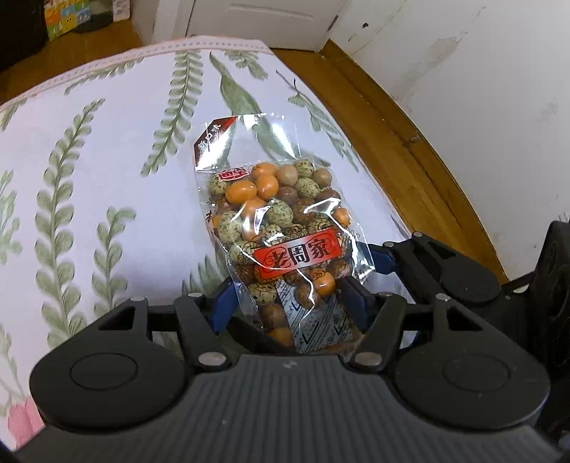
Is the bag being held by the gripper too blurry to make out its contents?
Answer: No, it is fairly sharp, and the individual round pieces inside can be made out.
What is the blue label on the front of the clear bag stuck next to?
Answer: The label is red, not blue; it's next to the round snacks.
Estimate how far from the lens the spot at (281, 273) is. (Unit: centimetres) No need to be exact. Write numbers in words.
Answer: fourteen centimetres
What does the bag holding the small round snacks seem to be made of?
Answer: It seems to be made of clear, shiny plastic.
